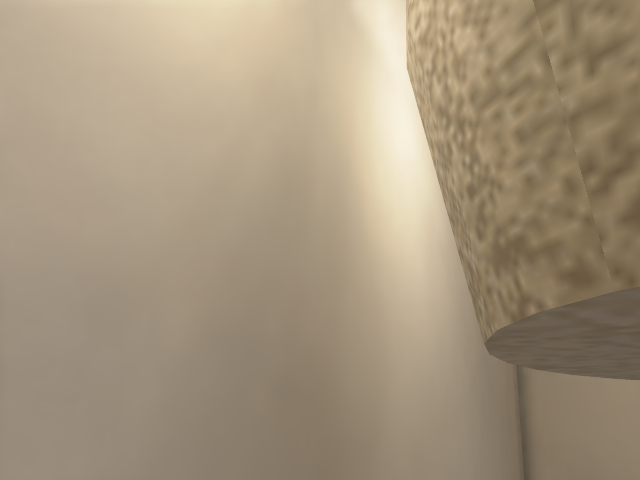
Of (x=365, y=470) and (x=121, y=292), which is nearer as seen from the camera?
(x=121, y=292)

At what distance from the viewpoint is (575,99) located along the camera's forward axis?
0.208 meters

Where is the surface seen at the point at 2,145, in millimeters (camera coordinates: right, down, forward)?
(-112, -33, 202)

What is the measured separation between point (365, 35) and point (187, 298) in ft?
1.283

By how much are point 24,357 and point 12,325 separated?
0.012 meters

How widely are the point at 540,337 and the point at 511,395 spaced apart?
96.7 cm

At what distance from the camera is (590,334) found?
10.67 inches

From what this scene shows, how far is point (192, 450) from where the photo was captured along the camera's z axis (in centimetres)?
27.5

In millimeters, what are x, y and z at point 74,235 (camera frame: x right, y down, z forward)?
(-97, -2, 226)

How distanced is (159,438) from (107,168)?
0.397ft

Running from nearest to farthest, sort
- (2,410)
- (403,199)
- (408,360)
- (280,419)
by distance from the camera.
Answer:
(2,410)
(280,419)
(408,360)
(403,199)

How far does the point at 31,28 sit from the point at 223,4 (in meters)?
0.148

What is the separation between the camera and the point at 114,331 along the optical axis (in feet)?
0.784

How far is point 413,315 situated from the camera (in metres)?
0.620

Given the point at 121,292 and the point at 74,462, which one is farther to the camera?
the point at 121,292

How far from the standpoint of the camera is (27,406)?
0.655 feet

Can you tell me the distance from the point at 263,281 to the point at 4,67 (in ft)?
0.609

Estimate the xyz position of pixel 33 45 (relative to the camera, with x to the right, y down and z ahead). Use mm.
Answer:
(-109, -74, 218)

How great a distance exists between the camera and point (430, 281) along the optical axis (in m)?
0.699

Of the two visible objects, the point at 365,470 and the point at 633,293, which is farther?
the point at 365,470

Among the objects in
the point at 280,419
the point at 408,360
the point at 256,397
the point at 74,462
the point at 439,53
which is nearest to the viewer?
the point at 74,462

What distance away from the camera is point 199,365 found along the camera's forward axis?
286mm

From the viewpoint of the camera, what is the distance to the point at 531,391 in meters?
1.247
